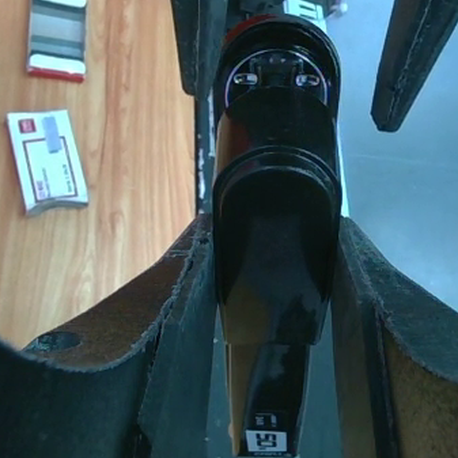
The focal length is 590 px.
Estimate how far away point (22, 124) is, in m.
0.38
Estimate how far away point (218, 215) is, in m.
0.12
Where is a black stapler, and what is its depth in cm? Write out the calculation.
Pixel: (276, 142)
Endpoints: (212, 236), (337, 236)
Span in pixels = 337 - 212 = 125 px
Physical span: about 2.7 cm
Distance = focal length * physical span / span in pixels = 590 * 2.7 / 125 = 12.7 cm
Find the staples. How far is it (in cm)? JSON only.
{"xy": [57, 33], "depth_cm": 42.7}
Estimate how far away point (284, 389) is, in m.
0.14
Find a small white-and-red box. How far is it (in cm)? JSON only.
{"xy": [45, 159], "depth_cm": 37.9}
